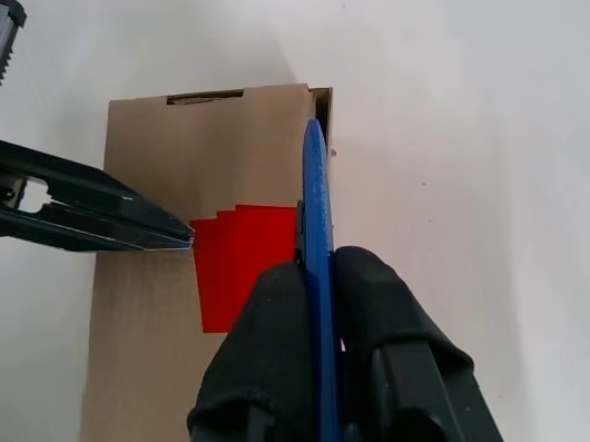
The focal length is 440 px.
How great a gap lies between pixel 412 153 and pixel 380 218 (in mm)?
40

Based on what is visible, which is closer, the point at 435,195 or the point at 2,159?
the point at 2,159

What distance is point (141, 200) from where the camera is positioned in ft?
0.503

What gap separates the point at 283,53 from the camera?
0.265 meters

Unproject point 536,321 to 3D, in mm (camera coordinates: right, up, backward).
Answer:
(118, -49, -210)

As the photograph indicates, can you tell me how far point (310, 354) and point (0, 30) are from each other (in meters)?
0.157

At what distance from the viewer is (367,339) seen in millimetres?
63

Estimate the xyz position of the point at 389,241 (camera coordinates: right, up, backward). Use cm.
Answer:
(5.0, -1.1, -23.1)

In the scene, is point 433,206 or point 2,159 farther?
point 433,206

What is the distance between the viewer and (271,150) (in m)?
0.165

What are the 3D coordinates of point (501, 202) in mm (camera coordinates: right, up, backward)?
(107, 10, -225)

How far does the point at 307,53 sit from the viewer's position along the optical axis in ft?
0.860

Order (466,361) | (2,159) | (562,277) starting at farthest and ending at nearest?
(562,277), (2,159), (466,361)

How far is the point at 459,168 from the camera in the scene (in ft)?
0.763

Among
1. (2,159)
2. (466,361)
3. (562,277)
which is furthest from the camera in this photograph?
(562,277)

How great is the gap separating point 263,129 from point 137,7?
0.615 ft

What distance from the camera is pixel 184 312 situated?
15.7 centimetres

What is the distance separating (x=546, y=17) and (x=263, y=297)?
0.256m

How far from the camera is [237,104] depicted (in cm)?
17.2

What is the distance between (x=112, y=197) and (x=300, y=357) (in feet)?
0.372

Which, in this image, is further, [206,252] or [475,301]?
[475,301]

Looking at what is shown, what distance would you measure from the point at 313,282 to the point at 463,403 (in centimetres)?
3.2

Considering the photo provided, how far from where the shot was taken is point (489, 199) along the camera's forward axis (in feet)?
0.743
